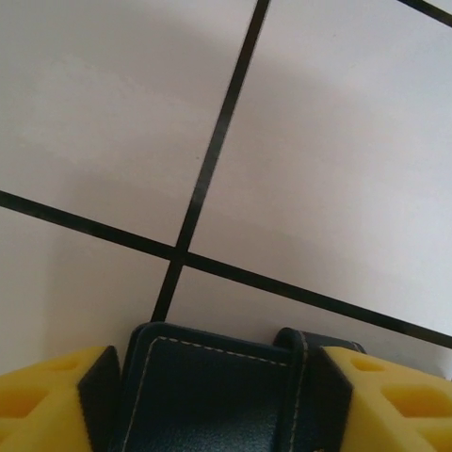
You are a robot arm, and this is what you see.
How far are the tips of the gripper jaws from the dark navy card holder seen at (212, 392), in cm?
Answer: 0.7 centimetres
